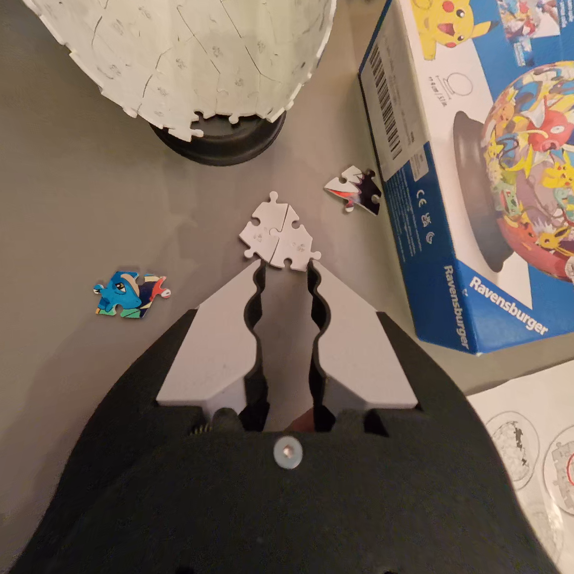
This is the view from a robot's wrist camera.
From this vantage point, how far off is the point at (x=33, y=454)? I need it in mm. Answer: 133 mm
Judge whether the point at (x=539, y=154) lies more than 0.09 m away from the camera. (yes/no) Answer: Yes
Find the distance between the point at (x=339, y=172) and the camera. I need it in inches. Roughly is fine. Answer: 6 in
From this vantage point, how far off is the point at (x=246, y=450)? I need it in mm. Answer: 50 mm
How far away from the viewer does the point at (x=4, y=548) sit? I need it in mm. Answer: 128 mm
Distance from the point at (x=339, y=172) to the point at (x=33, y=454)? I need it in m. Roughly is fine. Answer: 0.25 m
